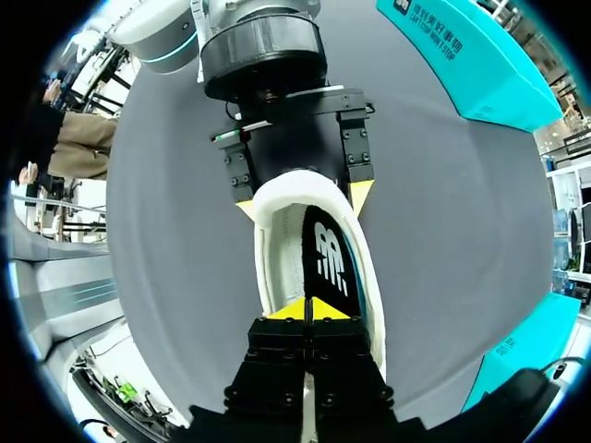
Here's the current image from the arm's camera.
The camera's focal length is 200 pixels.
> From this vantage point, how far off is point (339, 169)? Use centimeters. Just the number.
19.8
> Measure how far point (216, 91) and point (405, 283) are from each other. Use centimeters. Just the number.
23.9
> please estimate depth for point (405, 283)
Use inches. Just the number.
7.6
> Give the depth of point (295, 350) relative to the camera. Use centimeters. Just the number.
7.2
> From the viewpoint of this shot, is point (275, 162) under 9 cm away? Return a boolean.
False
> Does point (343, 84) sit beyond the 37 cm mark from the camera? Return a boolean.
False
